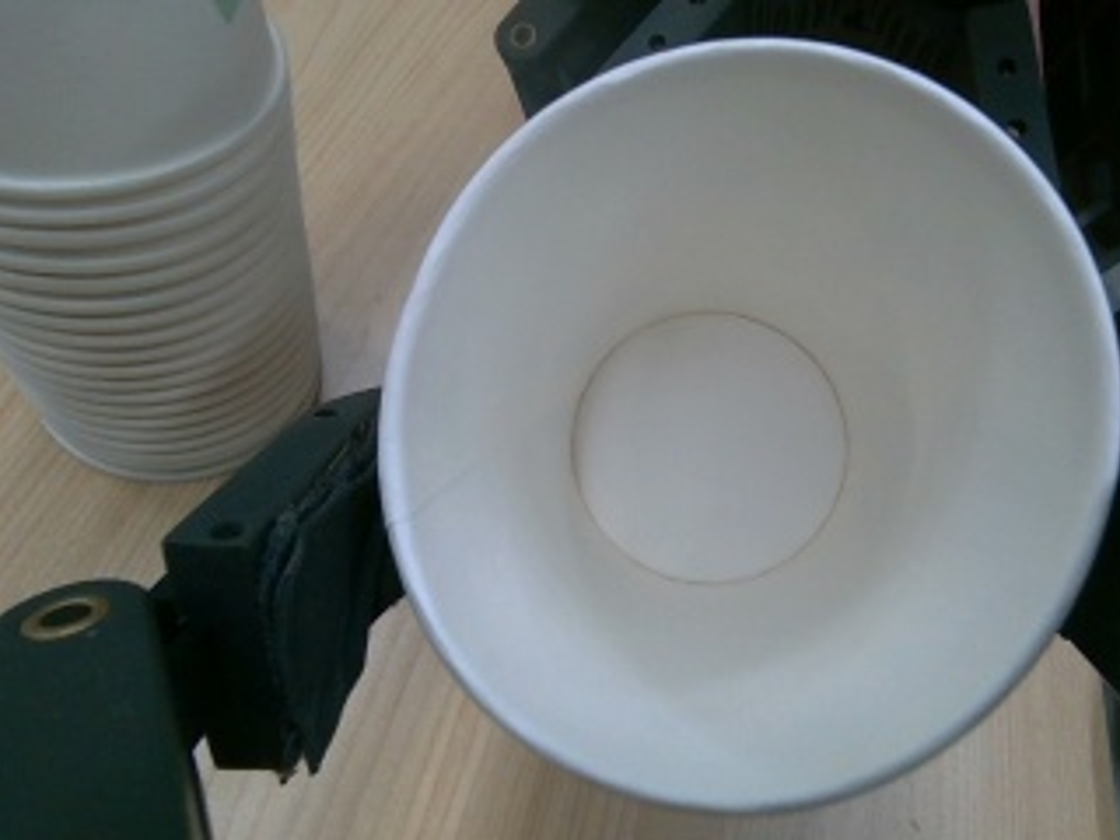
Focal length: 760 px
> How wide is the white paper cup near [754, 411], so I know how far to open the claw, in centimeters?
7 cm
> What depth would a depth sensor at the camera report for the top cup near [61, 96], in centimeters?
11 cm
